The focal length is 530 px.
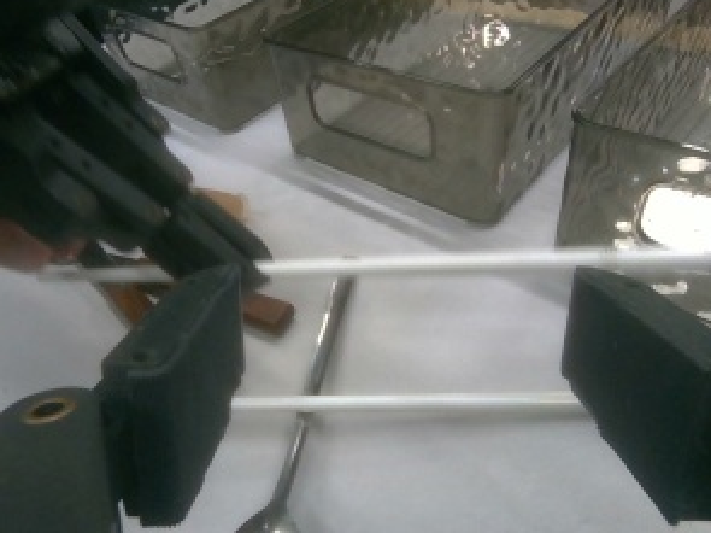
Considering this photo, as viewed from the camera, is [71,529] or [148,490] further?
[148,490]

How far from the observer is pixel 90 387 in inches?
9.18

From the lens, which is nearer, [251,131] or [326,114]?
[326,114]

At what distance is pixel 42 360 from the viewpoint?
248 mm

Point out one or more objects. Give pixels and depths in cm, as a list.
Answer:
- brown wooden handle (261, 312): 23.9 cm

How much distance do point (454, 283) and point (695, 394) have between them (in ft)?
0.60

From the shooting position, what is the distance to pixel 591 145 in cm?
20.1

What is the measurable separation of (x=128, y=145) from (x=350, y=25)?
0.714 feet

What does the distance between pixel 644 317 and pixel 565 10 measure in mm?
433

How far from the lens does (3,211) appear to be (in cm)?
14.3

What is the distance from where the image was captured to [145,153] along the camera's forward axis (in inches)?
7.23

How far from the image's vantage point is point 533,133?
26.5cm

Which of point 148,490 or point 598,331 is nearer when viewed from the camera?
point 148,490

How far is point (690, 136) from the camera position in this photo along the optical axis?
1.020 ft

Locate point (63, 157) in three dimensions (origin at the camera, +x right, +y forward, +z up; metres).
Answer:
(-0.084, 0.150, 0.031)

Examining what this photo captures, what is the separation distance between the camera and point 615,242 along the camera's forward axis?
0.22 metres

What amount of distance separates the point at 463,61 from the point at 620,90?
0.658 ft

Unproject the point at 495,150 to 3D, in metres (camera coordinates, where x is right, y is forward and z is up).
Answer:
(0.065, 0.244, 0.054)
